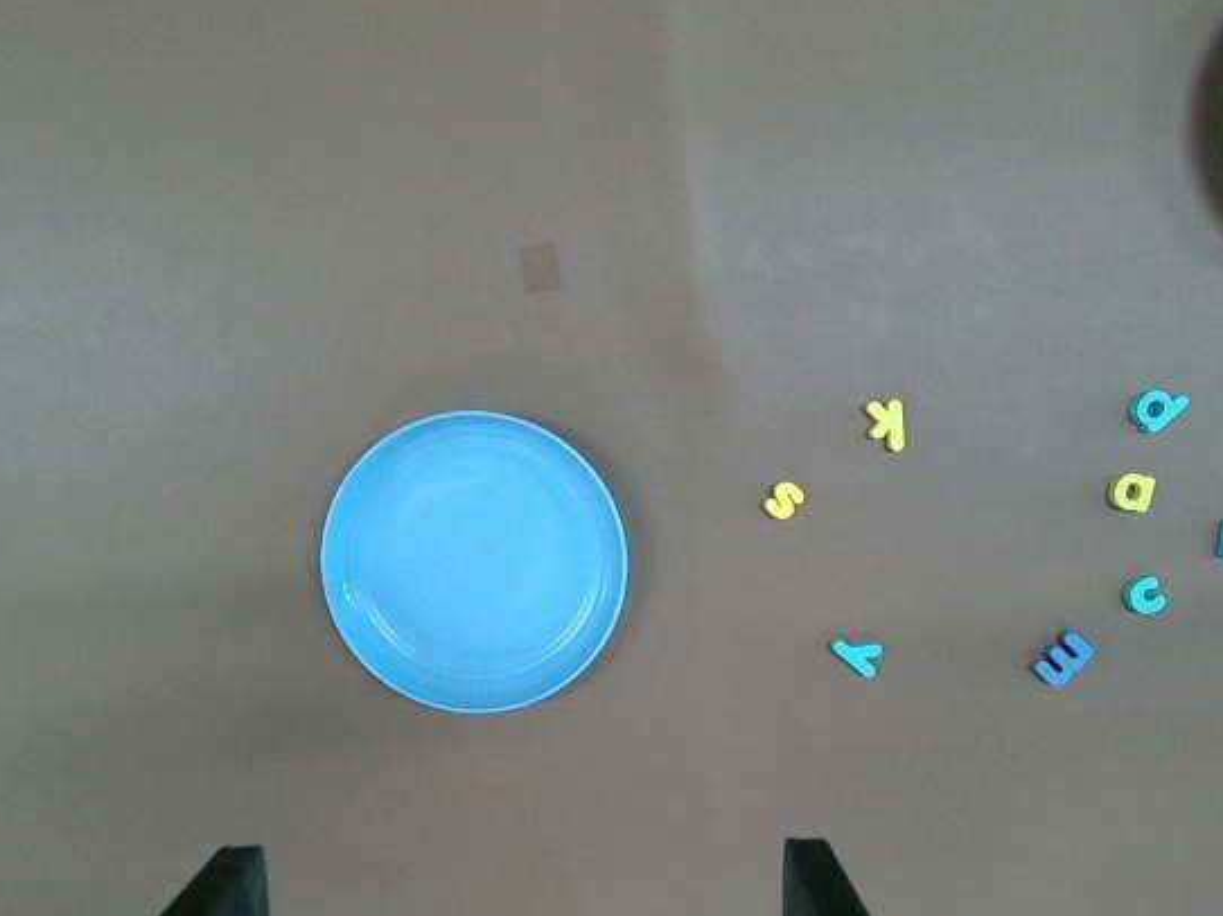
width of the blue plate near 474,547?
About 19.7 cm.
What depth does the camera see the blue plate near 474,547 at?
58.1 cm, roughly.
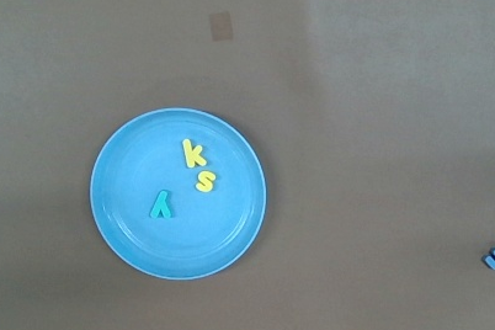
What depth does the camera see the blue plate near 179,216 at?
56.3 cm, roughly.
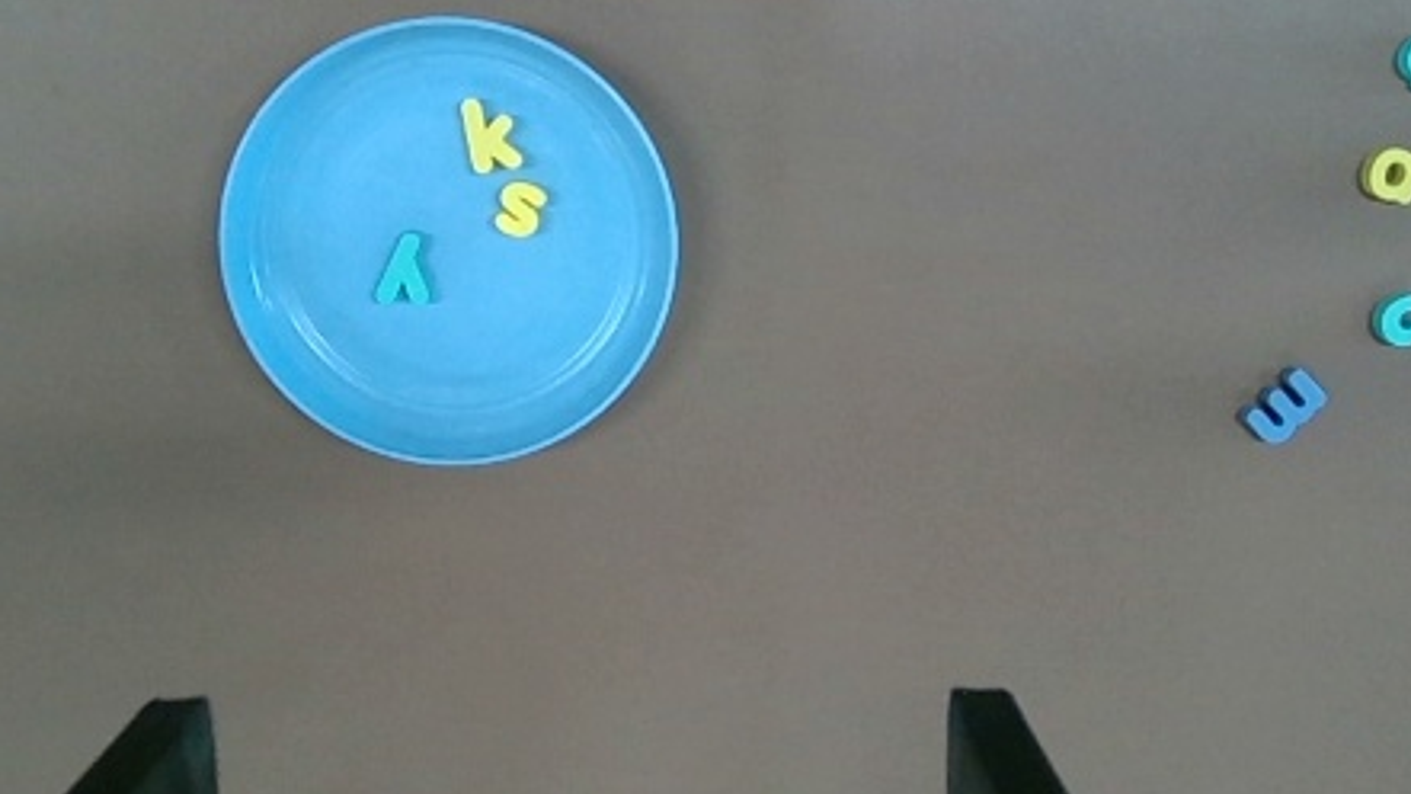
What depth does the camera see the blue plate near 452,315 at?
56.3 cm, roughly.
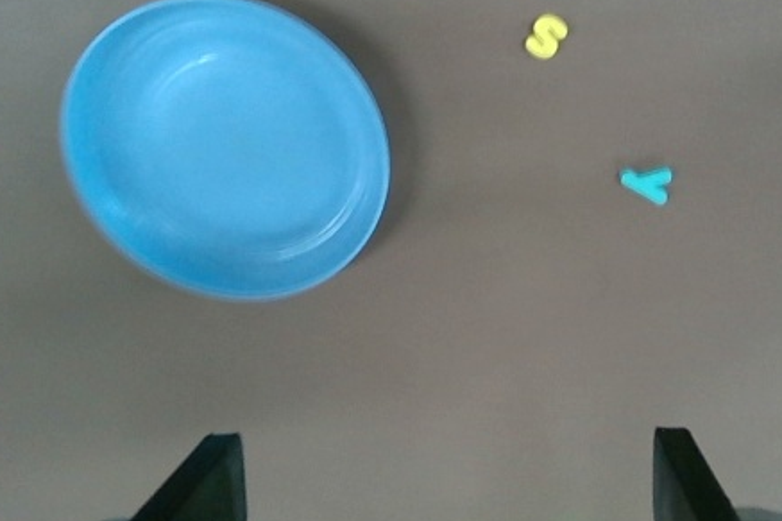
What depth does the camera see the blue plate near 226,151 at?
44.1 cm, roughly.
